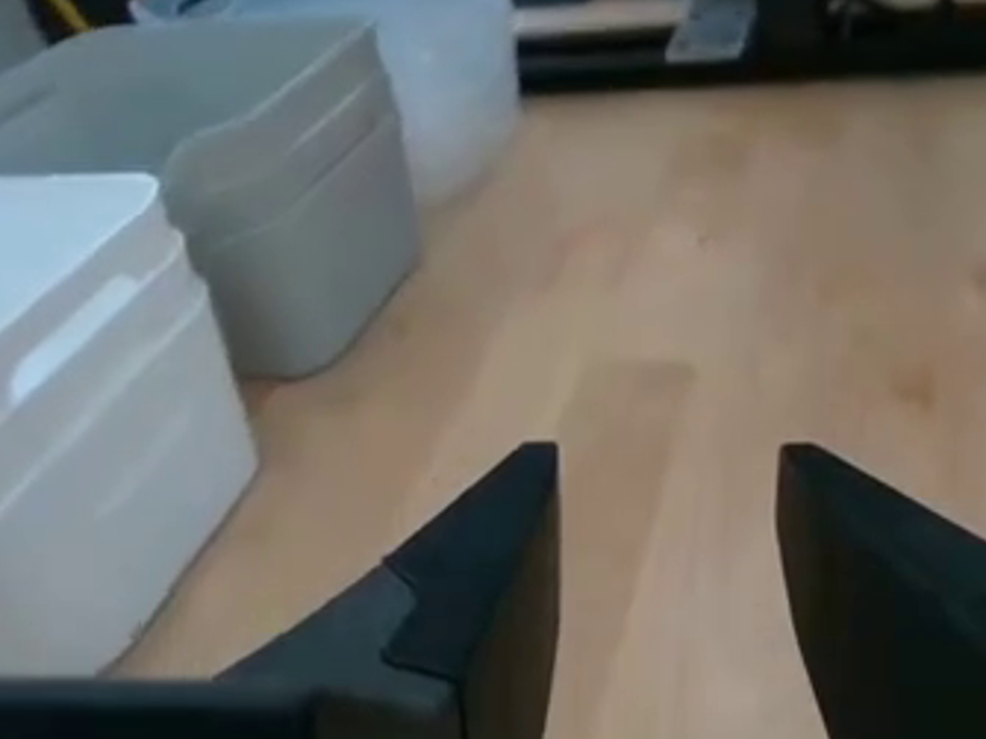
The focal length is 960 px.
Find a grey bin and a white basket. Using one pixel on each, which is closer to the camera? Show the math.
Grey bin: at (307, 222), depth: about 41.7 cm
White basket: at (457, 42), depth: about 55.4 cm
Depths: 41.7 < 55.4
Answer: grey bin
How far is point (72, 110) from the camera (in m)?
0.511
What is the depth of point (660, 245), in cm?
48.5
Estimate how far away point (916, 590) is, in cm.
7.1
